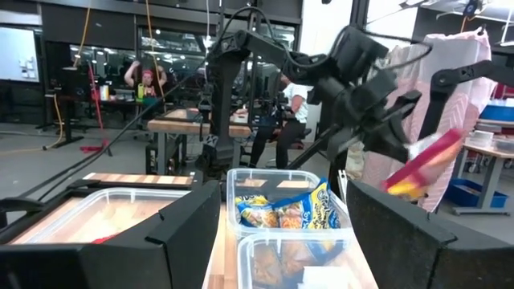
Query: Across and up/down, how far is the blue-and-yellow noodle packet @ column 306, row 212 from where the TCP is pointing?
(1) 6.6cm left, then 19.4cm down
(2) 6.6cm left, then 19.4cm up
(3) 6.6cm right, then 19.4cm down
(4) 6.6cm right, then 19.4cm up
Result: 3
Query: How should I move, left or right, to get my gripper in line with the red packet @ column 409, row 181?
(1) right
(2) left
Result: 1
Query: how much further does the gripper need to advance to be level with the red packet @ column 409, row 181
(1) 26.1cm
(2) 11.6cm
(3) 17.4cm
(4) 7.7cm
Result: 1
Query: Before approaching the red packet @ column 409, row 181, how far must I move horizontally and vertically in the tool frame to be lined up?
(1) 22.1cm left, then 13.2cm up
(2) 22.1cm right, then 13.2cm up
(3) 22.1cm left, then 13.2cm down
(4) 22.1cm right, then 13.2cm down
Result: 4
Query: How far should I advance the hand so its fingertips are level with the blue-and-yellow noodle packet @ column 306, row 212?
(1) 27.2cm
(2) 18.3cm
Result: 1
